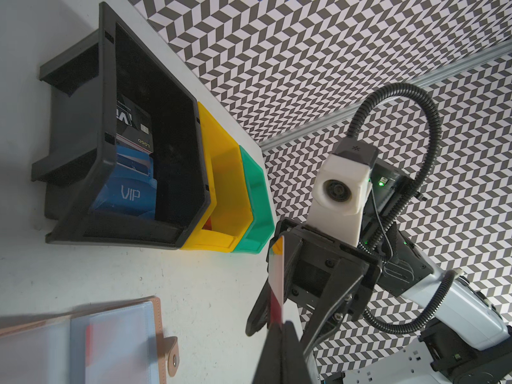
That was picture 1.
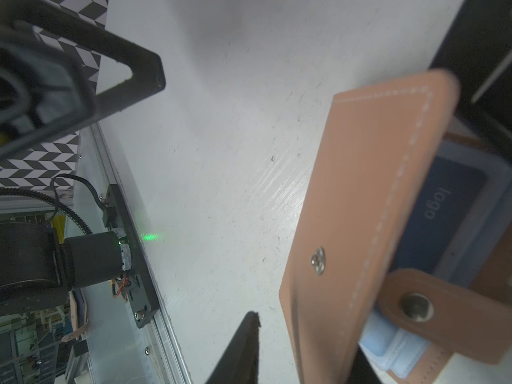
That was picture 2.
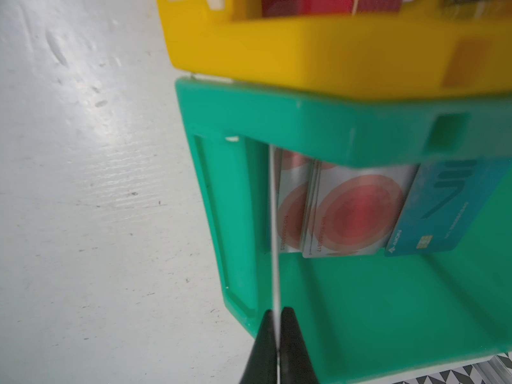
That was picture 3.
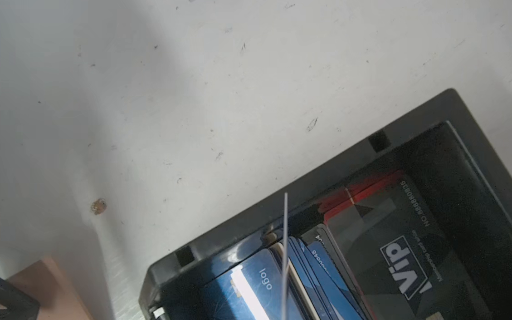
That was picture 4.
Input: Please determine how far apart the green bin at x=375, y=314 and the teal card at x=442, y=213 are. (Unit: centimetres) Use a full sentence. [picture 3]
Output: A string stretched from the green bin at x=375, y=314 to the teal card at x=442, y=213 would measure 7 cm.
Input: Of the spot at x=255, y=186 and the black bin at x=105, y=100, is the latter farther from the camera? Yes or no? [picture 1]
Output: No.
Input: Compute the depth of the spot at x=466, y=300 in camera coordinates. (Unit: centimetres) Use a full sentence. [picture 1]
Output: Measured from the camera, the spot at x=466, y=300 is 26 cm away.
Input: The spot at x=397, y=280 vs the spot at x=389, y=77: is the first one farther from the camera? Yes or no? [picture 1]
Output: No.
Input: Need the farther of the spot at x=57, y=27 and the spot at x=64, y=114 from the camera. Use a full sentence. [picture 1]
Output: Between the spot at x=57, y=27 and the spot at x=64, y=114, the one lying at greater depth is the spot at x=57, y=27.
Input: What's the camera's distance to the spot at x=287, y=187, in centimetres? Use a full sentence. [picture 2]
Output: The camera depth at the spot at x=287, y=187 is 14 cm.
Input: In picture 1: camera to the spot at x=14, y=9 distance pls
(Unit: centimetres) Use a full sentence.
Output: Relative to the camera, the spot at x=14, y=9 sits at a depth of 21 cm.
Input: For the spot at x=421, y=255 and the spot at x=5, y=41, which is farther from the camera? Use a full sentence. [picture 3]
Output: Of the spot at x=421, y=255 and the spot at x=5, y=41, the more remote from the camera is the spot at x=421, y=255.
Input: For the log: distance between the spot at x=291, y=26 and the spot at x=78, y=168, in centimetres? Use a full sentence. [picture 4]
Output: The straight-line distance between the spot at x=291, y=26 and the spot at x=78, y=168 is 19 cm.
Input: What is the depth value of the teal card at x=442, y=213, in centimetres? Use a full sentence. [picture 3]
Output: The camera depth at the teal card at x=442, y=213 is 13 cm.
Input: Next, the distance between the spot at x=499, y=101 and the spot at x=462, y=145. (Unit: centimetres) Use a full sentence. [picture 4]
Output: The straight-line distance between the spot at x=499, y=101 and the spot at x=462, y=145 is 11 cm.
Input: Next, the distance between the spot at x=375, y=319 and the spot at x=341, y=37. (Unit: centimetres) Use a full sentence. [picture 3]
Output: The distance separating the spot at x=375, y=319 and the spot at x=341, y=37 is roughly 13 cm.
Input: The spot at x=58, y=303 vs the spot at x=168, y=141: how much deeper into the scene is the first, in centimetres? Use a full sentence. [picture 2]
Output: The depth gap between the spot at x=168, y=141 and the farther spot at x=58, y=303 is 4 cm.
